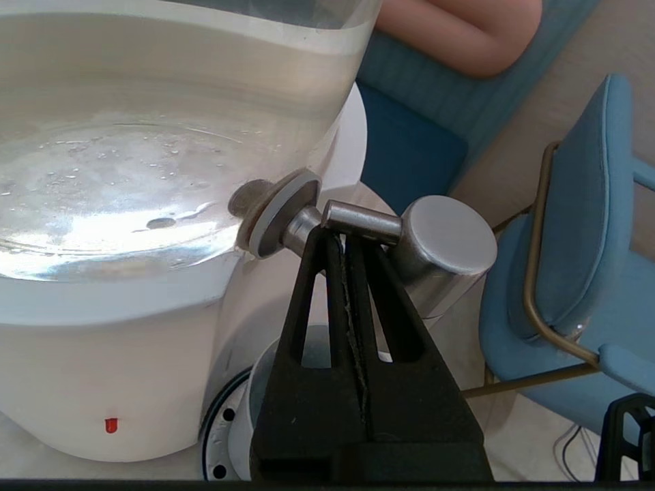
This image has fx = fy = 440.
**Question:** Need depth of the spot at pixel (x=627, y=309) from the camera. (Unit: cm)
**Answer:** 99.7 cm

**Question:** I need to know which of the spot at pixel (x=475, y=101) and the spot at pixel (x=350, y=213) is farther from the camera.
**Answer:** The spot at pixel (x=475, y=101)

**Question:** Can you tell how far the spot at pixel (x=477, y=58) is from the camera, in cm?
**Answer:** 99.5 cm

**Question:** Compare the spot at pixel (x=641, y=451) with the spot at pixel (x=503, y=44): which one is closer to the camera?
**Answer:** The spot at pixel (x=641, y=451)

